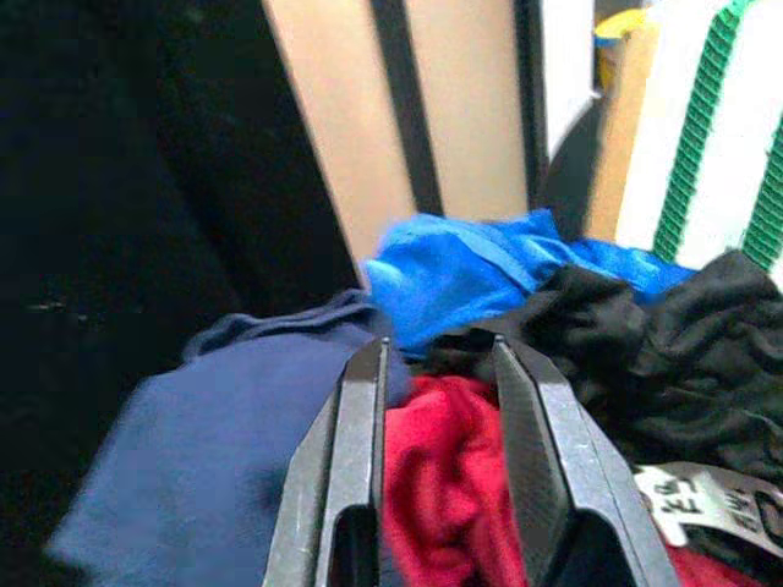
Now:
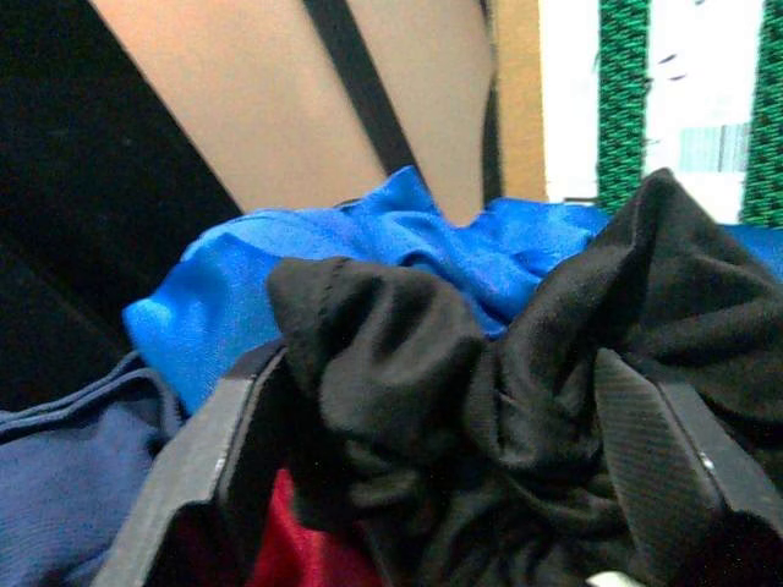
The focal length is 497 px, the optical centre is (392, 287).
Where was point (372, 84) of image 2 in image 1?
[412, 104]
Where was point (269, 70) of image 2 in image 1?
[331, 74]
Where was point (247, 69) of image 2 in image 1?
[313, 69]
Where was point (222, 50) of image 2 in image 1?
[296, 49]
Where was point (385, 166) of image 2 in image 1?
[408, 177]
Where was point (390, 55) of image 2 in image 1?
[433, 82]
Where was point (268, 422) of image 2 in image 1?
on the gripper
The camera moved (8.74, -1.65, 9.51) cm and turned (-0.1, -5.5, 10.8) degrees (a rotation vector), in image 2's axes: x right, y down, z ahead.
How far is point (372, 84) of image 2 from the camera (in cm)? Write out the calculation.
Match in image 1: (412, 104)
Lens distortion: small
Corrected for the turn = (412, 104) rotated by (0.1, 5.5, -10.8) degrees = (425, 97)
Parallax in x = 425 - 372 = 53 px
Pixels from centre = 425 - 392 = 33 px
Depth = (focal length * move right - pixels from centre * move ahead) / parallax = (497 * 8.74 - 33 * 9.51) / 53 = (4343.78 - 313.83) / 53 = 4029.95 / 53 = 76.0 cm
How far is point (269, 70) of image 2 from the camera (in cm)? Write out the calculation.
Match in image 1: (331, 74)
Lens distortion: small
Corrected for the turn = (331, 74) rotated by (0.1, 5.5, -10.8) degrees = (340, 86)
Parallax in x = 340 - 269 = 71 px
Pixels from centre = 340 - 392 = -52 px
Depth = (focal length * move right - pixels from centre * move ahead) / parallax = (497 * 8.74 - (-52) * 9.51) / 71 = (4343.78 - (-494.52)) / 71 = 4838.3 / 71 = 68.1 cm
